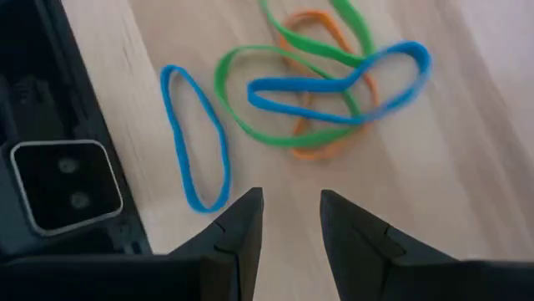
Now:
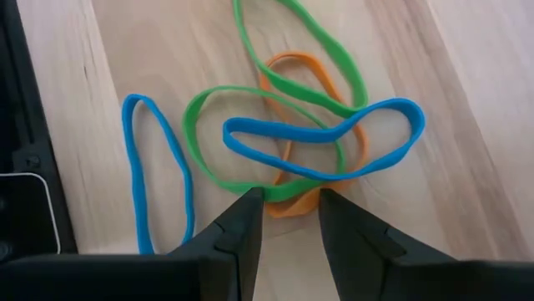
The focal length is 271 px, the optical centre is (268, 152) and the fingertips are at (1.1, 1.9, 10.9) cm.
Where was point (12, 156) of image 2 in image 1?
[73, 131]
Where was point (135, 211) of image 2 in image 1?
[180, 167]
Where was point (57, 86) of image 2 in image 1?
[102, 68]
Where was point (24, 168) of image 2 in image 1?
[86, 139]
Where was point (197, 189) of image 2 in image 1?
[231, 142]
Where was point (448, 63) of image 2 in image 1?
[453, 4]
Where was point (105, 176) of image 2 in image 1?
[151, 141]
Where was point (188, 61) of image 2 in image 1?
[214, 30]
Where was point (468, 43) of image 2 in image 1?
out of view
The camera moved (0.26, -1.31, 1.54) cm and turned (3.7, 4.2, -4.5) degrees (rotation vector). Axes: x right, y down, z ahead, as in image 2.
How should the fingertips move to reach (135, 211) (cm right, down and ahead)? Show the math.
Same point in image 1: (180, 167)
Lens distortion: small
Without the rotation = (180, 167) rotated by (-3.7, -4.2, 4.5) degrees = (155, 177)
Parallax in y = 177 − 211 = -34 px
Pixels from centre = 177 − 152 = 25 px
Depth = (focal length × move down − pixels from centre × move ahead) ÷ parallax = (271 × (-1.31) − 25 × 1.54) ÷ (-34) = (-355.01 − 38.5) ÷ (-34) = -393.51 ÷ (-34) = 11.6 cm
Right of the camera = (x − centre x) × depth ÷ focal length = (135 − 268) × 11.6 ÷ 271 = -5.7 cm
Down from the camera = (y − centre y) × depth ÷ focal length = (211 − 152) × 11.6 ÷ 271 = 2.5 cm
Offset = (right, down, depth) − fingertips = (-5.7, 2.5, 11.6) − (1.1, 1.9, 10.9) = (-6.8, 0.6, 0.7) cm
If I closed now, would that point be between the fingertips? no
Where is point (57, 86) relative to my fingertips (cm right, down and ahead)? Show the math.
Same point in image 1: (102, 68)
Lens distortion: small
Without the rotation = (102, 68) rotated by (-3.7, -4.2, 4.5) degrees = (84, 69)
Parallax in x = 84 − 57 = 27 px
Pixels from centre = 84 − 268 = -184 px
Depth = (focal length × move right − pixels from centre × move ahead) ÷ parallax = (271 × 0.26 − (-184) × 1.54) ÷ 27 = (70.46 − (-283.36)) ÷ 27 = 353.82 ÷ 27 = 13.1 cm
Right of the camera ≈ -10.4 cm
Down from the camera ≈ -3.2 cm
Offset = (right, down, depth) − fingertips = (-10.4, -3.2, 13.1) − (1.1, 1.9, 10.9) = (-11.5, -5.1, 2.2) cm
If I closed now, would that point be between the fingertips? no
